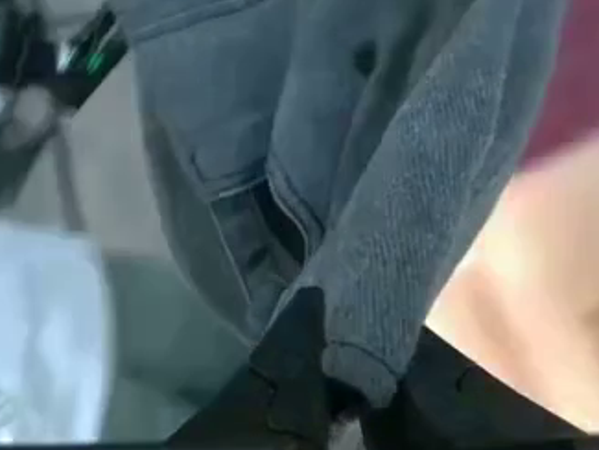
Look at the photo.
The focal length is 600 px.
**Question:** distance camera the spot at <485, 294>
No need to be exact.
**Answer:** 39 centimetres.

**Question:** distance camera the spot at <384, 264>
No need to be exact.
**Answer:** 9 centimetres.

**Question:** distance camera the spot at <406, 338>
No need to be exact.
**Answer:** 8 centimetres.

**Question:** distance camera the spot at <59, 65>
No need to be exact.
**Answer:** 71 centimetres.

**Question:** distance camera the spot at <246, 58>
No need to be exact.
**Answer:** 19 centimetres.

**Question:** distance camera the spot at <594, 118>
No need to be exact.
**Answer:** 34 centimetres.

